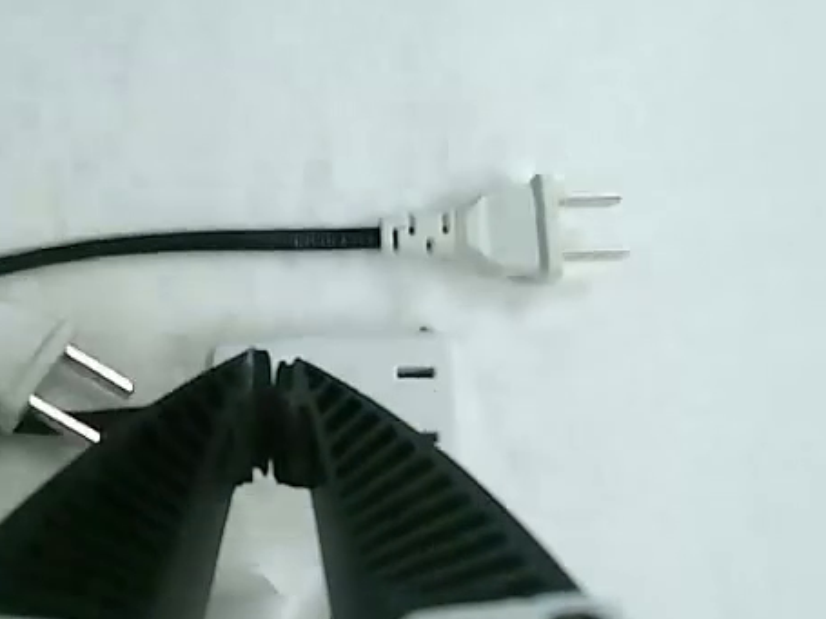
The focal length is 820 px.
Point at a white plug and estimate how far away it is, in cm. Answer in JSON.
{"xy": [507, 231], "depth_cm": 18.3}
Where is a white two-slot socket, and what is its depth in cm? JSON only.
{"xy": [402, 371], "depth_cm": 15.9}
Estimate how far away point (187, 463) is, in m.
0.107
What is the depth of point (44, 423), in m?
0.166
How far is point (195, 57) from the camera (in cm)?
19.6
